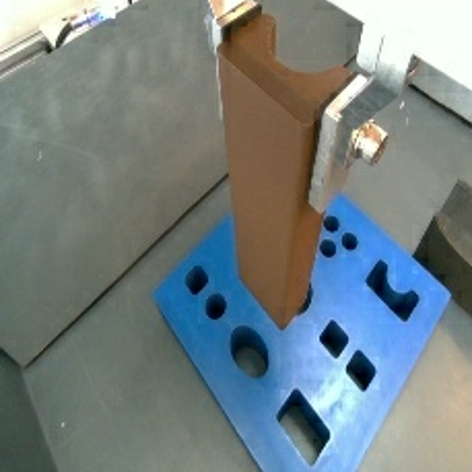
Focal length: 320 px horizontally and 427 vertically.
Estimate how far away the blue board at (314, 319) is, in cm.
30.9
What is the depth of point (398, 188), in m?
0.468
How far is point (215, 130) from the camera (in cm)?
46.5
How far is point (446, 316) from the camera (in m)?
0.382
